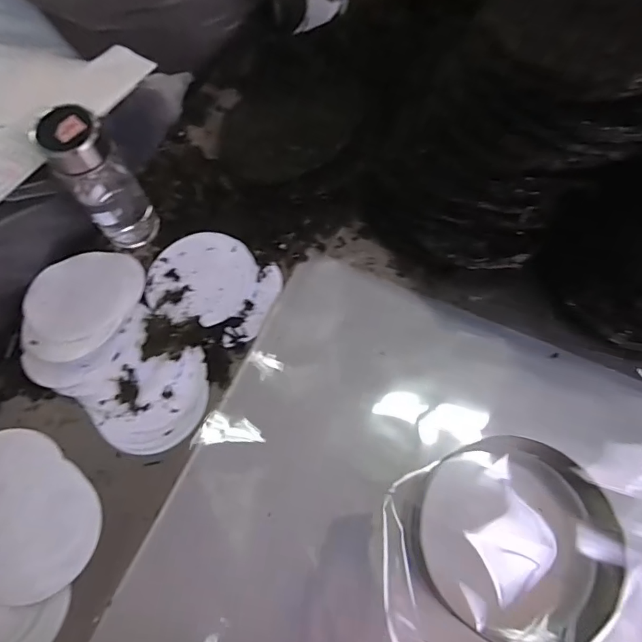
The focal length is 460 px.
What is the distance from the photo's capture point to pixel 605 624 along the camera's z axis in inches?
14.70

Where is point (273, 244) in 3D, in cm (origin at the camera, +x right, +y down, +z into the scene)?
(-5.9, -9.5, 57.9)

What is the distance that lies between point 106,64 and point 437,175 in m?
0.417

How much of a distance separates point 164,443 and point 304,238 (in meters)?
0.295

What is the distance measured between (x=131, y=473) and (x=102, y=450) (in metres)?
0.042

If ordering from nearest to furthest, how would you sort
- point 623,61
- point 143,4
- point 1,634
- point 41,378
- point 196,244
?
point 623,61 < point 1,634 < point 41,378 < point 196,244 < point 143,4

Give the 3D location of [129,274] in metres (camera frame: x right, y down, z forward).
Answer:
(-0.229, -0.055, 0.552)

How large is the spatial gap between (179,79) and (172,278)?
0.991ft

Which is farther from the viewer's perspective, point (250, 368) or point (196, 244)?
point (196, 244)

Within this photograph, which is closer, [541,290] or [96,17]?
[541,290]

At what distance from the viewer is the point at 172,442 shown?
49.0 cm

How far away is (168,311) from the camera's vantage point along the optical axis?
21.32 inches

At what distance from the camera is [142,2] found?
0.734 meters

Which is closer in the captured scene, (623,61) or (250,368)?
(623,61)

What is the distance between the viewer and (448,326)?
564 mm

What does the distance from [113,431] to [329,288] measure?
28.7cm

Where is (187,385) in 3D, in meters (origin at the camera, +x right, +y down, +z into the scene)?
(-0.147, 0.071, 0.511)

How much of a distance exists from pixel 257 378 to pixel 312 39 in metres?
0.543

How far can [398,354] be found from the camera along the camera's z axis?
55.0cm

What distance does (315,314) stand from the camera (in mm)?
545

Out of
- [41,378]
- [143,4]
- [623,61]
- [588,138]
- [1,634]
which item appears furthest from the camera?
[143,4]

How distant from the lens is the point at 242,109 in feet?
2.141

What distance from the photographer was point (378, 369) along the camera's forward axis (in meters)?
0.543
